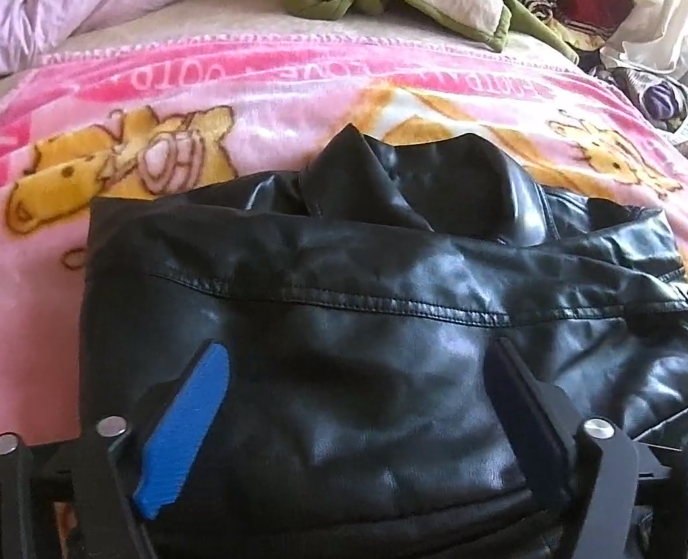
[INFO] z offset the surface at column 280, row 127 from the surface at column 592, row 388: 6.1 inches
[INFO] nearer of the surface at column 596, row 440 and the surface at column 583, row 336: the surface at column 596, row 440
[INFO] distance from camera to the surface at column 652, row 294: 8.4 inches
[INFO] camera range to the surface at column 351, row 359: 6.7 inches
